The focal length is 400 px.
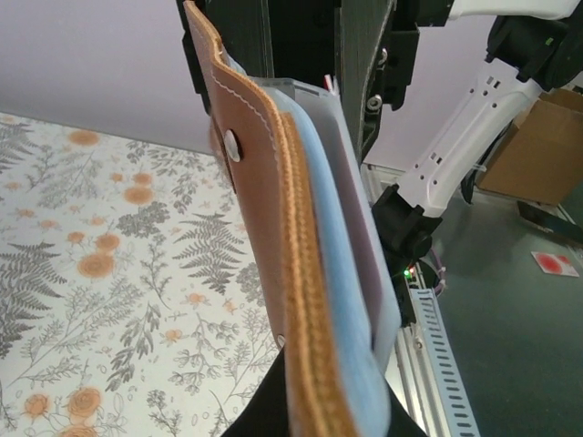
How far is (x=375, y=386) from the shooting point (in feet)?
0.215

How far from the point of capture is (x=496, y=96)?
0.417 m

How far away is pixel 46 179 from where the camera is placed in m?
0.602

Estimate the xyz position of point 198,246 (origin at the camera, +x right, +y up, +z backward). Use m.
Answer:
(-0.132, -0.040, -0.574)

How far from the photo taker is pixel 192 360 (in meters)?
0.448

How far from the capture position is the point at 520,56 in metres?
0.392

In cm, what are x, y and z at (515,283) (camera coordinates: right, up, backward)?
(39.7, -11.6, -67.1)

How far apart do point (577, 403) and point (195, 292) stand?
54.2cm

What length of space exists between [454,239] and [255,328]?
16.90 inches

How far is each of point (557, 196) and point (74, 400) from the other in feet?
3.336

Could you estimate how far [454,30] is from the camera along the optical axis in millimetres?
675

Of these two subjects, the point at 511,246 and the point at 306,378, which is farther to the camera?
the point at 511,246

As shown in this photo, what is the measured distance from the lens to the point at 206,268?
1.797 ft

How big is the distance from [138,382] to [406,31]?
0.409 metres

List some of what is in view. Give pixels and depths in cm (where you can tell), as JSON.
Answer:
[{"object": "red blotch", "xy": [555, 263], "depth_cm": 74.2}, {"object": "holder", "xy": [263, 208]}]

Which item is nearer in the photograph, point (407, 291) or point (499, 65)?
point (499, 65)

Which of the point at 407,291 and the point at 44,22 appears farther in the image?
the point at 44,22

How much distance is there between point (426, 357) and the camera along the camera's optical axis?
1.688 feet
